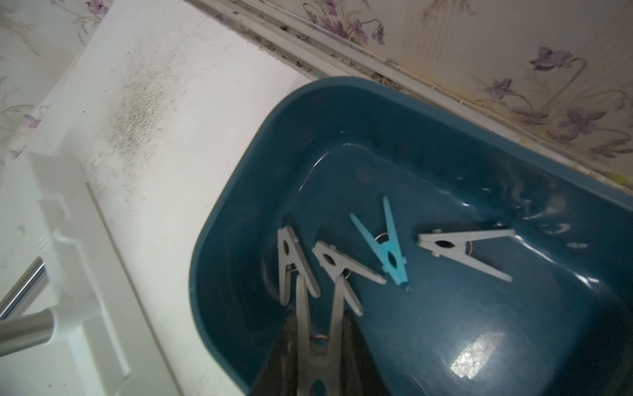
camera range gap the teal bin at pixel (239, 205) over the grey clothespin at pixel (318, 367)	81 millimetres
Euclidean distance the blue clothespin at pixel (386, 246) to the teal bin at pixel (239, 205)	104 millimetres
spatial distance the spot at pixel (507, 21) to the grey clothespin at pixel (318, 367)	212 millimetres
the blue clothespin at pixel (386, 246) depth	156 millimetres
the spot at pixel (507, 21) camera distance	145 millimetres
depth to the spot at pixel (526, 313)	138 millimetres
